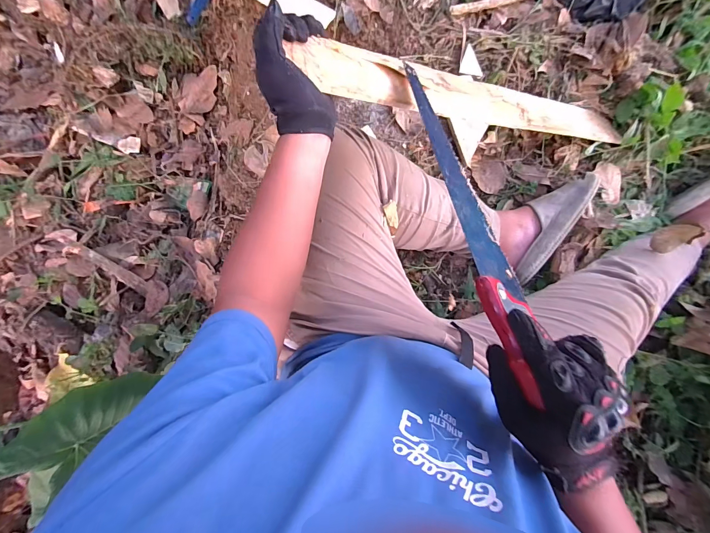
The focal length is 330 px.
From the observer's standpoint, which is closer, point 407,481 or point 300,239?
point 407,481

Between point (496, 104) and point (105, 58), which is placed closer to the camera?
point (496, 104)

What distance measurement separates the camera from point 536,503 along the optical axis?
275 mm

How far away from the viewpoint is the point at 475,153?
2.364 feet

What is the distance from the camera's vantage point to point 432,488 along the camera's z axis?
10.24 inches

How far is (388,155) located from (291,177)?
219 millimetres

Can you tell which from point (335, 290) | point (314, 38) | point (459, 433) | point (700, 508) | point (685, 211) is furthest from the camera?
point (685, 211)

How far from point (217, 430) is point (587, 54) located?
1003 millimetres

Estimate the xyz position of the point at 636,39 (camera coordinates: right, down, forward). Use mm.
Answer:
(636, -513, 740)

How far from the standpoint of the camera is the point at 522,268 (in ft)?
2.087

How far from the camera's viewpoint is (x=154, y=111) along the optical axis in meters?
0.919

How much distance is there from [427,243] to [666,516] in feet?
2.427

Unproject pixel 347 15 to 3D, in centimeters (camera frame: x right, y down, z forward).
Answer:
(-1.6, -54.0, 70.5)

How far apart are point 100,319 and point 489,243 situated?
0.928 meters

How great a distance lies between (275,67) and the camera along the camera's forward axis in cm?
35.7

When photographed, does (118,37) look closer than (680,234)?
No

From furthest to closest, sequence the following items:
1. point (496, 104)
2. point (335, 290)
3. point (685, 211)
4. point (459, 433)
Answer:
point (685, 211), point (496, 104), point (335, 290), point (459, 433)

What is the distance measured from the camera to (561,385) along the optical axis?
10.74 inches

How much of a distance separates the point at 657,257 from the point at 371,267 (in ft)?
2.065

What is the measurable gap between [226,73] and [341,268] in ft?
2.186

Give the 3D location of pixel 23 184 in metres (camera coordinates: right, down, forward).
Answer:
(-0.921, -0.229, 0.910)

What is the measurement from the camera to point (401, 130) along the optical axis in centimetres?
71.2

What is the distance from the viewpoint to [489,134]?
733mm
